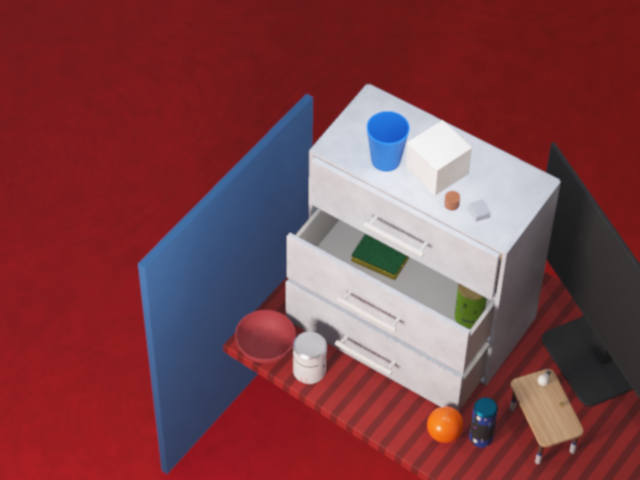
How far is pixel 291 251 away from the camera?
415.8 centimetres

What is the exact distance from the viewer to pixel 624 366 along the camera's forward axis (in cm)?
417.2

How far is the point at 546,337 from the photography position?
171.62 inches

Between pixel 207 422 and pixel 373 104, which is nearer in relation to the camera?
pixel 373 104

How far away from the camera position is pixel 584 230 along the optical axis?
4.117m

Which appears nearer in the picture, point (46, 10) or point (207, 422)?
point (207, 422)

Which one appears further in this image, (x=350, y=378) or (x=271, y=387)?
(x=271, y=387)

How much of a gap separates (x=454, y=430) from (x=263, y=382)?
1.189m

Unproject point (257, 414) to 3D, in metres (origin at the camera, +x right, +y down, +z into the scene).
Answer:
(-0.171, 0.478, 5.189)

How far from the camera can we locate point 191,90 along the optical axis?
231.64 inches

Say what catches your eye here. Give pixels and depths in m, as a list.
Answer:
- block [479,210]: 3.925 m
- monitor [596,290]: 4.170 m

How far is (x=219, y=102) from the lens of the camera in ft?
19.212

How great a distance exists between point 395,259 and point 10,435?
1.435 m

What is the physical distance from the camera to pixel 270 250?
4888 millimetres

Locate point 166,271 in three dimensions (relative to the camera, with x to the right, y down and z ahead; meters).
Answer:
(-0.358, 0.074, 4.419)

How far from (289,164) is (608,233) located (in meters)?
0.998

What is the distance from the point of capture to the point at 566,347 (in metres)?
4.343

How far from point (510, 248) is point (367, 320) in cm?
43.5
